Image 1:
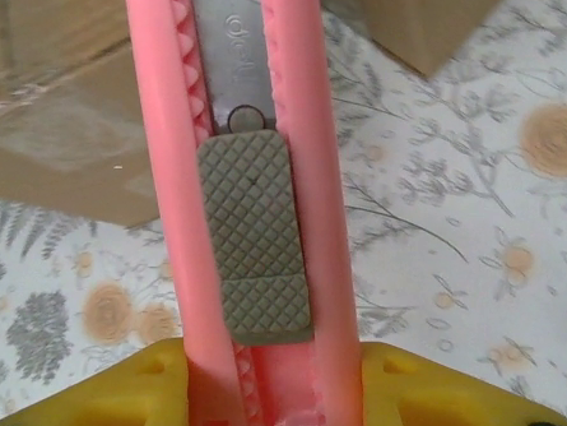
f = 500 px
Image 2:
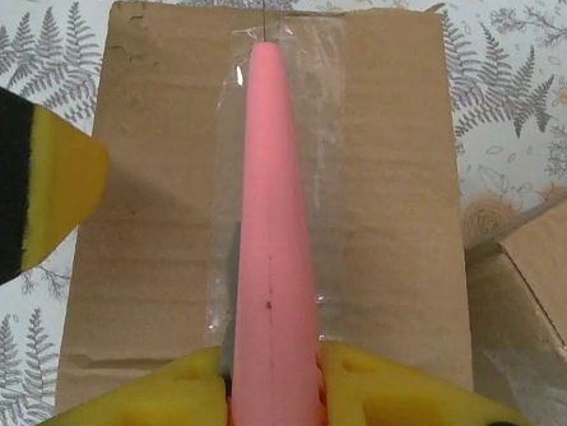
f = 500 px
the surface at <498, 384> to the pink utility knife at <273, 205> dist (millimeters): 194
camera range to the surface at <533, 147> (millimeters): 366
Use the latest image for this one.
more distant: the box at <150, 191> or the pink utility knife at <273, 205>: box
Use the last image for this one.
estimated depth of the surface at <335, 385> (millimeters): 76
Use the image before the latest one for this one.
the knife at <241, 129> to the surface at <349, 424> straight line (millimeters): 50
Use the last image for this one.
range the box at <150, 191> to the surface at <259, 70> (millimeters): 78
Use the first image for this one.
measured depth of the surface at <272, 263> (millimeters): 74
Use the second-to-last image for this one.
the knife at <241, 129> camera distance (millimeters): 71
